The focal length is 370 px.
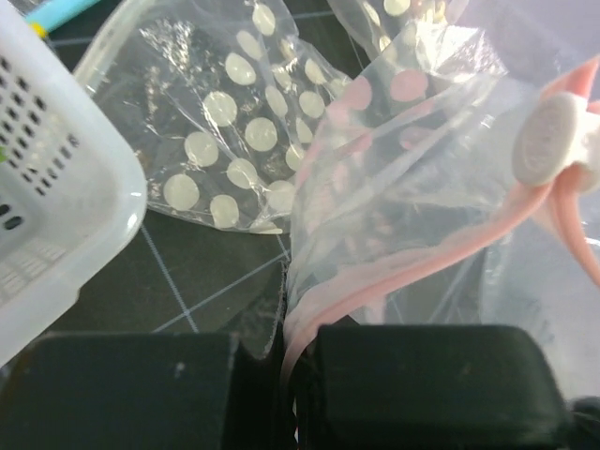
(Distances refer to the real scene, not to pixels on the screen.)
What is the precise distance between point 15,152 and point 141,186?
3.63 inches

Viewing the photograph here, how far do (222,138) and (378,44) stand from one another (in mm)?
210

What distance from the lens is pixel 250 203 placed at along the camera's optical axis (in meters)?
0.319

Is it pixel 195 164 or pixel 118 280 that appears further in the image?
pixel 195 164

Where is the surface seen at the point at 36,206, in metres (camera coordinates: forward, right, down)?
(0.228, -0.166, -0.013)

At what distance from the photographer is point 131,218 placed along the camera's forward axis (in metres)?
0.172

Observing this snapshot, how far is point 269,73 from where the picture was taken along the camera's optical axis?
1.116ft

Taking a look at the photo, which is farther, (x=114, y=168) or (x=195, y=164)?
(x=195, y=164)

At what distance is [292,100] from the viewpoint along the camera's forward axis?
0.354 m

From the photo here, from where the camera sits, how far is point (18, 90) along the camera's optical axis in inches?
6.65

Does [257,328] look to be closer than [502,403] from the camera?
No

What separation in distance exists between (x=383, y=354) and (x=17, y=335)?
0.540 feet

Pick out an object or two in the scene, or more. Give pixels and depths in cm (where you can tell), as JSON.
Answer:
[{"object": "white slider", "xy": [548, 141]}, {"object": "white basket", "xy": [56, 187], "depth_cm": 20.7}, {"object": "pink zipper", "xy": [441, 258]}]

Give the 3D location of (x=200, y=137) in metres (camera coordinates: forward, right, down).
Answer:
(0.301, -0.083, -0.073)

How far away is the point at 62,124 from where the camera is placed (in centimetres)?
17.0

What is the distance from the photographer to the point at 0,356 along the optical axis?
14.0 cm

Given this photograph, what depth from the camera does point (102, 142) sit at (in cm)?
17.0

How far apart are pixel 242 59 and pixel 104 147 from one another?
19.6 cm
